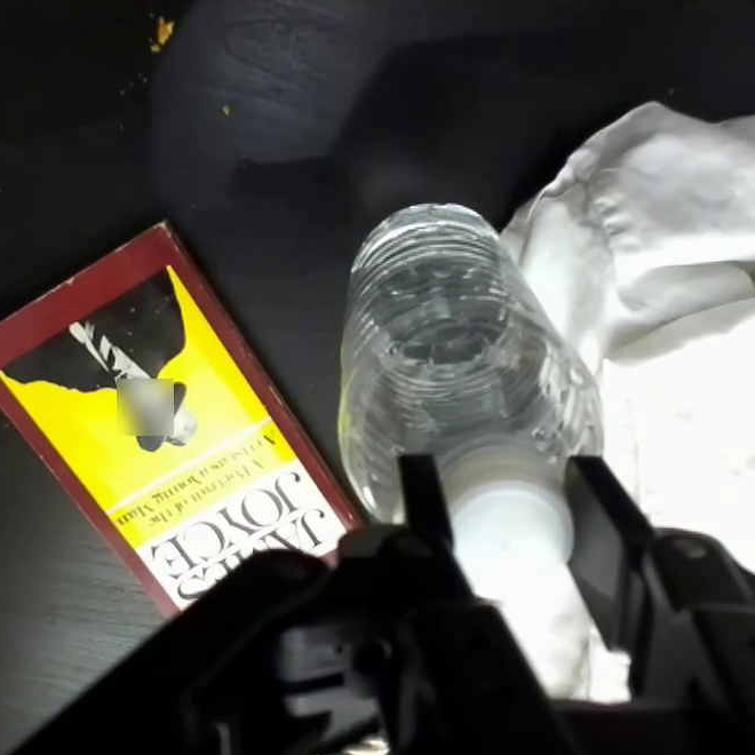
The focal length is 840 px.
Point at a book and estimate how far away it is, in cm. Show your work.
Pixel: (119, 372)
Edge pixels: (73, 499), (264, 373)
Span in pixels = sqrt((264 - 73)^2 + (499 - 373)^2) = 229 px
True span: about 10.6 cm
Distance from the camera = focal length * true span / span in pixels = 840 * 10.6 / 229 = 38.9 cm
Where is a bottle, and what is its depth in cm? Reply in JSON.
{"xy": [469, 392], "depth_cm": 18.8}
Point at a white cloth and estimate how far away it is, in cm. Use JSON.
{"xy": [749, 286], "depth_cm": 33.4}
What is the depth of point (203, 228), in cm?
35.3
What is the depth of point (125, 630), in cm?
42.4
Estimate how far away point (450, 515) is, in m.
0.136
